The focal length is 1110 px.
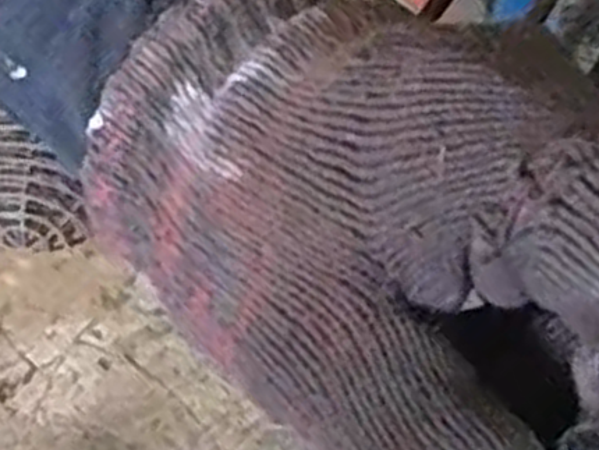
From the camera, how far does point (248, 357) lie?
0.207 m

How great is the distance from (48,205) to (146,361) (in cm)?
22.9

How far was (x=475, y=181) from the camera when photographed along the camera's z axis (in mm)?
177

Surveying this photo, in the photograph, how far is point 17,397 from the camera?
4.106 feet

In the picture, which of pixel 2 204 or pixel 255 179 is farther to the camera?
pixel 2 204

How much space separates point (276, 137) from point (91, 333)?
3.746 ft

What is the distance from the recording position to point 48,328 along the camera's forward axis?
1.307m

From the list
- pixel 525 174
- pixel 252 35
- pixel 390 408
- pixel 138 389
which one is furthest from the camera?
pixel 138 389

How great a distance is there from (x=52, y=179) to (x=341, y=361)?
118.0cm

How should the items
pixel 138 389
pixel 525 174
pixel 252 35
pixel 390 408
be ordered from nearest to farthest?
pixel 525 174, pixel 390 408, pixel 252 35, pixel 138 389

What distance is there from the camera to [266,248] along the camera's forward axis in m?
0.200

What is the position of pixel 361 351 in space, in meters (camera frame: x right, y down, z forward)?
(0.011, 0.022, 0.195)

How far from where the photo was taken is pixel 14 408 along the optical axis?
1.243 meters

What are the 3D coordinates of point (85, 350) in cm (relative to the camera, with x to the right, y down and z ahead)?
(-24.8, 14.6, 129.2)

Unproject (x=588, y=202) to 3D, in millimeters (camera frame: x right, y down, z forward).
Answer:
(44, -3, 168)

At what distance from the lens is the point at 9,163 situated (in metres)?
1.335

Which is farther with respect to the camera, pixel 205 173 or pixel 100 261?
pixel 100 261

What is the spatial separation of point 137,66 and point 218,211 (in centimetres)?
3.6

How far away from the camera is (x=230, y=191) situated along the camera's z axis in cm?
20.4

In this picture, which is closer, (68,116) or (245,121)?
(245,121)

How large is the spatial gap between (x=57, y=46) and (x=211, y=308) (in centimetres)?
7.3

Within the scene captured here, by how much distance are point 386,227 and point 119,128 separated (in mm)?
63

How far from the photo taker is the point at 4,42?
253mm
